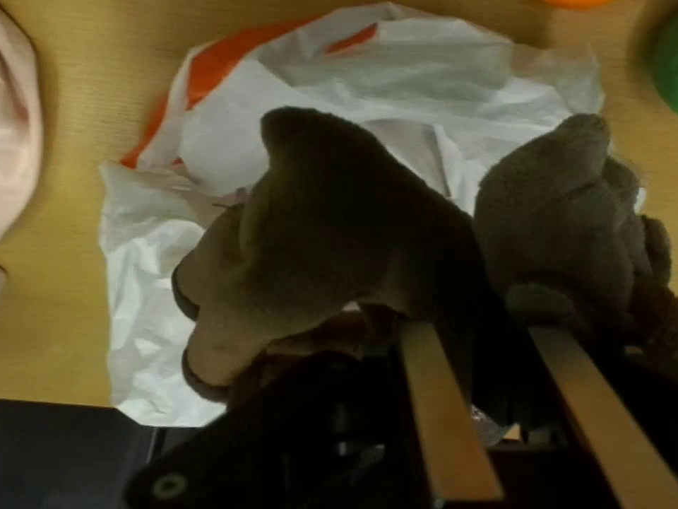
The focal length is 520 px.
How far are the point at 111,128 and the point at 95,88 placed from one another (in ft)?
0.112

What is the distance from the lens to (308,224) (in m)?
0.137

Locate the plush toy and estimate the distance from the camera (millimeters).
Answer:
(330, 225), 138 millimeters

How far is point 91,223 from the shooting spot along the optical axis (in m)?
0.485

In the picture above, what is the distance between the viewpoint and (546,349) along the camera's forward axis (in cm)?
11.5

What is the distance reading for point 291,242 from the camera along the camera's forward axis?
136mm

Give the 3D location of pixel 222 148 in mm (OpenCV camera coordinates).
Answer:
(-74, -67, 327)

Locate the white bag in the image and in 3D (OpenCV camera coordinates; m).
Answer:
(416,77), at (0.044, -0.101, 0.295)

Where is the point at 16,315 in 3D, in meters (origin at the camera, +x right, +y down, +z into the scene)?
(-0.379, 0.072, 0.605)

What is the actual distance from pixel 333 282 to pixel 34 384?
0.762 meters

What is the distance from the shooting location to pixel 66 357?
674 mm

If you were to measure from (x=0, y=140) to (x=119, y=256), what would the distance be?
14.8cm

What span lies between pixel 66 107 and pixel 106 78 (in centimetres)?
4.7

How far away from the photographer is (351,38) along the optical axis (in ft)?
0.972

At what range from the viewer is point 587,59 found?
0.330 meters

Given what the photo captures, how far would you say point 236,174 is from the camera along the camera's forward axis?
0.339m

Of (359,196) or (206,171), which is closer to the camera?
(359,196)

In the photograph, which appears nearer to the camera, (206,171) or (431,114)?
(431,114)
